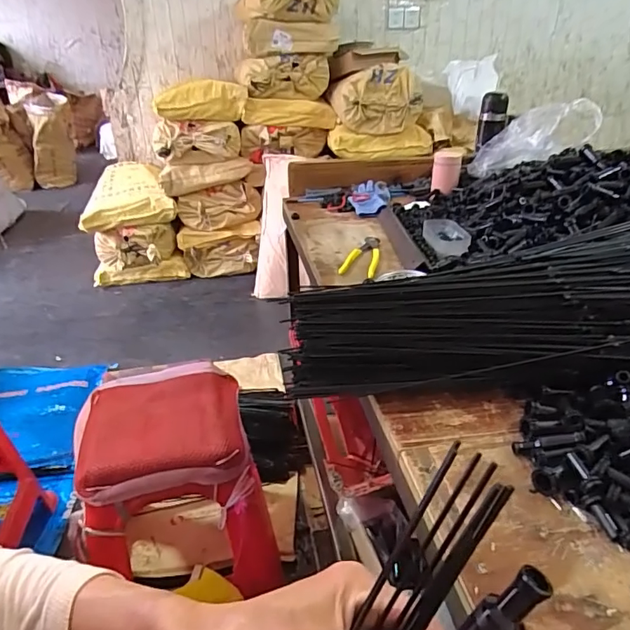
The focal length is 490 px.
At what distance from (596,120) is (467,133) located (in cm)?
117.9

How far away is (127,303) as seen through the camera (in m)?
2.213

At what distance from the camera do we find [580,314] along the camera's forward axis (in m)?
0.540

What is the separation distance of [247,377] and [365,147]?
1.103 metres

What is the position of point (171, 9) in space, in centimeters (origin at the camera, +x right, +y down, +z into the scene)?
(-65.8, -139.9, 224.2)

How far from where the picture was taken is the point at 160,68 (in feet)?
7.912

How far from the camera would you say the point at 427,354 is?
0.539 metres

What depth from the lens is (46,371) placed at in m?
1.774

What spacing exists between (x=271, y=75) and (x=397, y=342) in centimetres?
185.1

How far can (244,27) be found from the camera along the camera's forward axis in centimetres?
212.8

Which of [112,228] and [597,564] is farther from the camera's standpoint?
[112,228]

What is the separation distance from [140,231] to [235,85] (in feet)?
2.503

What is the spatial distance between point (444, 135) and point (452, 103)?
12.7 cm

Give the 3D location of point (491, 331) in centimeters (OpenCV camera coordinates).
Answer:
(19.5, 1.8, 54.3)

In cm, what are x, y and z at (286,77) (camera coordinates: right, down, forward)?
(-12.1, -99.9, 205.9)

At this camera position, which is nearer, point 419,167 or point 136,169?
point 419,167

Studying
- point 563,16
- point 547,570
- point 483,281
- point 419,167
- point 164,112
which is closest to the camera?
point 547,570

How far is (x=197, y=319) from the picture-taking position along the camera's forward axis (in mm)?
2066

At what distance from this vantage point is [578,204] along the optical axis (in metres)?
0.827

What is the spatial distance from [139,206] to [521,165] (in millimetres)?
1686

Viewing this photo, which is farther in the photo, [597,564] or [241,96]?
[241,96]

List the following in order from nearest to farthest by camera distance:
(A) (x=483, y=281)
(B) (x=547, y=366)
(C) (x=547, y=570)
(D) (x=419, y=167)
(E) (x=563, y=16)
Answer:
(C) (x=547, y=570), (B) (x=547, y=366), (A) (x=483, y=281), (D) (x=419, y=167), (E) (x=563, y=16)

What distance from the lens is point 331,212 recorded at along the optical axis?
1116 millimetres
